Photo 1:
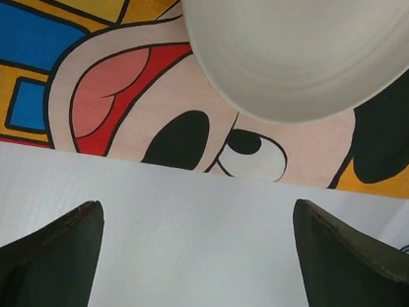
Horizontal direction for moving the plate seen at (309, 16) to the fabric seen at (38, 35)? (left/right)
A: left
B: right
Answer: A
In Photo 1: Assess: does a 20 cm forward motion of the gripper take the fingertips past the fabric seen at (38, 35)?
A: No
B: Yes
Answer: B
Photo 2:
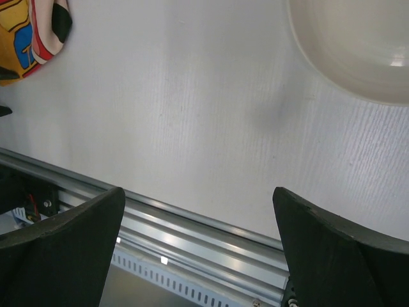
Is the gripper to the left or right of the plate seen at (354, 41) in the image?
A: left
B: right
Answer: A
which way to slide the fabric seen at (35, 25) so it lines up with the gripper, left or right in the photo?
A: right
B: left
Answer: A
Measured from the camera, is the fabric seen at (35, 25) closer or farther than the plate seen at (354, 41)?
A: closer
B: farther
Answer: B
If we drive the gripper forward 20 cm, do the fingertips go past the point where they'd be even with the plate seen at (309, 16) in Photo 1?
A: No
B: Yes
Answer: B
